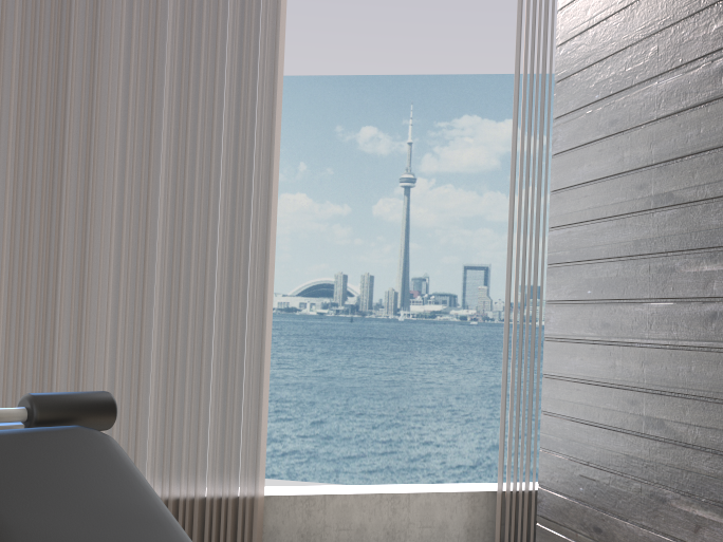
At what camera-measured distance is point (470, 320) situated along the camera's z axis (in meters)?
32.5

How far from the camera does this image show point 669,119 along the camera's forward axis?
2536mm

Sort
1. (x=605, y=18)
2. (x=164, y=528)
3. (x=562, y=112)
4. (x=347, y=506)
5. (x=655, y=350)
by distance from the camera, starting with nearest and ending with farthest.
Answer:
(x=164, y=528)
(x=655, y=350)
(x=605, y=18)
(x=562, y=112)
(x=347, y=506)

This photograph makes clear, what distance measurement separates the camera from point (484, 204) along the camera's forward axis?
32.7 metres

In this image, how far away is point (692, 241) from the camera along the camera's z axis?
239cm

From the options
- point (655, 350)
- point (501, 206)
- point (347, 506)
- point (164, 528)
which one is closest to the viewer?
point (164, 528)

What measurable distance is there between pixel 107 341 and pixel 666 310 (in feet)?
6.11

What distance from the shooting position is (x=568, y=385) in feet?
9.84

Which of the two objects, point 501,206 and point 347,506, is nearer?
point 347,506

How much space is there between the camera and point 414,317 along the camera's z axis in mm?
33030

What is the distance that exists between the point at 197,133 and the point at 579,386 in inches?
62.5

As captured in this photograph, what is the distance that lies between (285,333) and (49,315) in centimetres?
3108

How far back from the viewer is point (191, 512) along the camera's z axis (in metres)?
3.33

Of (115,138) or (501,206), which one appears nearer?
(115,138)

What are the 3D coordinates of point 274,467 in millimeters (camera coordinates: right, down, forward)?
(-3149, 7124, 33994)

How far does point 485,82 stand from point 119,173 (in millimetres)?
30700

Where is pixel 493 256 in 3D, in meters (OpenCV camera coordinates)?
(4.58, -0.52, 32.45)

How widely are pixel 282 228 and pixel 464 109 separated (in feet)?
25.7

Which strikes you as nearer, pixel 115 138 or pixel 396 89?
pixel 115 138

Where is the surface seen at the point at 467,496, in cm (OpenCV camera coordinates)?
(42, 89, 366)

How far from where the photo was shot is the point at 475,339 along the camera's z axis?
3242 centimetres

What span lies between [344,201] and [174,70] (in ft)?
101

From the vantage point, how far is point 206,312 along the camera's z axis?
11.0 feet
